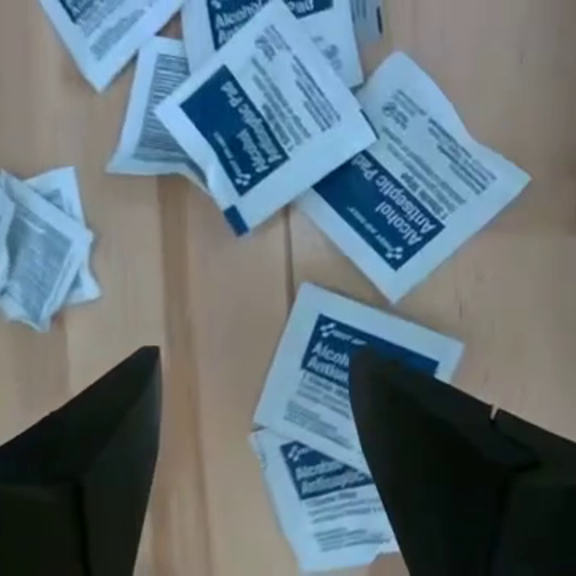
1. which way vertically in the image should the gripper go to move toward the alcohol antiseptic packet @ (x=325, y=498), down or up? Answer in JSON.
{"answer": "down"}
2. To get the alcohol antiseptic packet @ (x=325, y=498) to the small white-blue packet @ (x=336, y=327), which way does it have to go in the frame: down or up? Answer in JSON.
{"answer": "up"}
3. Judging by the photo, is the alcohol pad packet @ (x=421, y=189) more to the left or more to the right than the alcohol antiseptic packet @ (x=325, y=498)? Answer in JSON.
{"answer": "right"}
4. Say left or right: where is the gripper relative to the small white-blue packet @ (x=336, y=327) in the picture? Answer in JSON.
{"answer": "left"}
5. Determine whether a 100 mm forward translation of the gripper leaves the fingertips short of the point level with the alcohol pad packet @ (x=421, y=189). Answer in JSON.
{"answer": false}
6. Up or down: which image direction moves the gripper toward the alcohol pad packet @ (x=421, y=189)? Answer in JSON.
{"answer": "up"}
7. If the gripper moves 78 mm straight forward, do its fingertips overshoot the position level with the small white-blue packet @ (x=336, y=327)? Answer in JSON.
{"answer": true}
